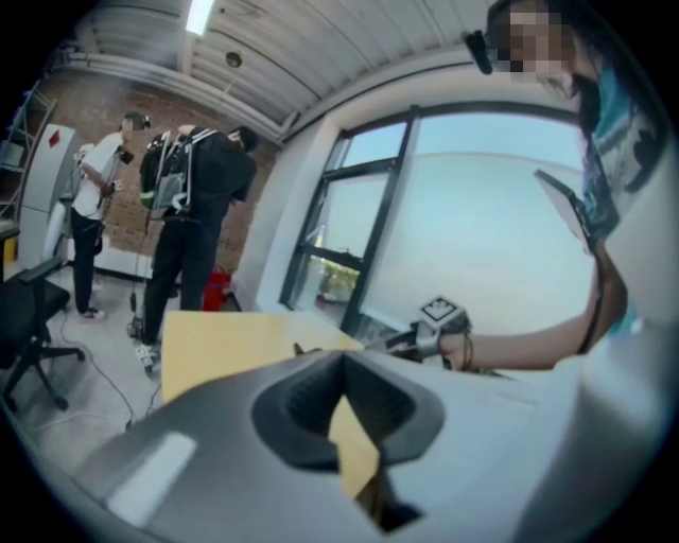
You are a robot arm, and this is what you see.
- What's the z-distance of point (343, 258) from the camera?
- That's 127.8cm.
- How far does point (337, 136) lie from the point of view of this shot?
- The camera is 165.8cm from point (337, 136).
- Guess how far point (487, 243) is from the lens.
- Estimated at 70.3cm.
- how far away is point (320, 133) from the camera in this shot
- Point (320, 133) sits about 151.0cm away.
